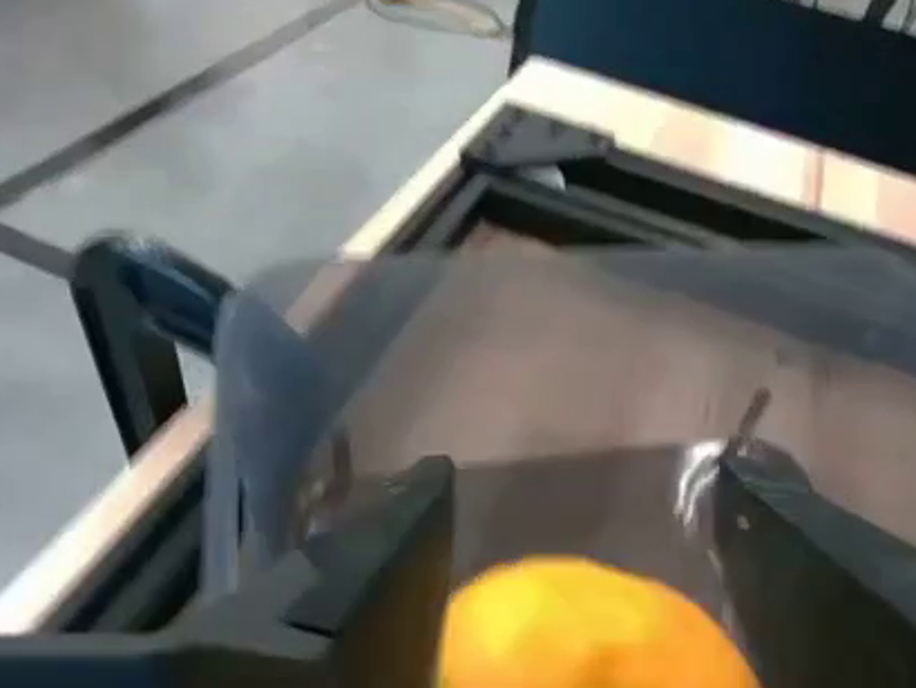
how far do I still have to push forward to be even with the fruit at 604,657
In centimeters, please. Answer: Roughly 2.0 centimeters.
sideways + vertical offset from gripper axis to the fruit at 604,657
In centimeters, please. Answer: 0.5 centimeters right; 4.9 centimeters down.
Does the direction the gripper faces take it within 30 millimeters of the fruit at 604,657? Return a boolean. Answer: False
